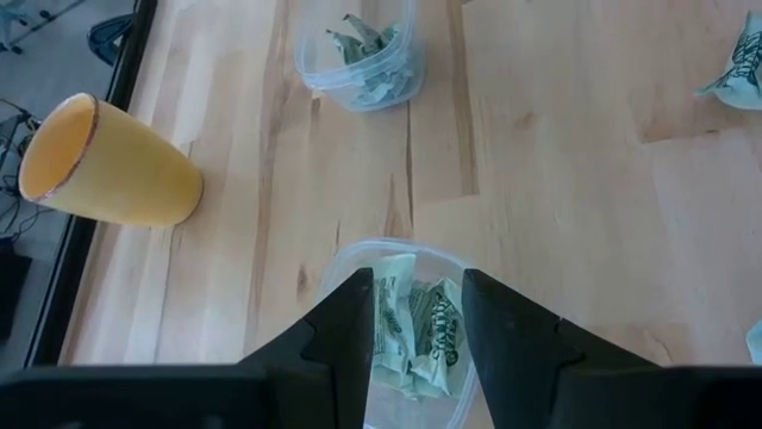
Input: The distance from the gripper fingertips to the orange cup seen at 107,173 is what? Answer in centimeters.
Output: 26.3 centimeters.
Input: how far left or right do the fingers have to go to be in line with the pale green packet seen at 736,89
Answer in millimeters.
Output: 158 millimeters to the right to line up with the pale green packet seen at 736,89.
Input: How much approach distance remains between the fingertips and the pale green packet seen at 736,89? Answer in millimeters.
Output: It's 97 millimeters.
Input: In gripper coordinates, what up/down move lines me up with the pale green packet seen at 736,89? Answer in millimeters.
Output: For the arm to point straight at the pale green packet seen at 736,89, its up/down shift in the gripper frame is 51 millimeters up.
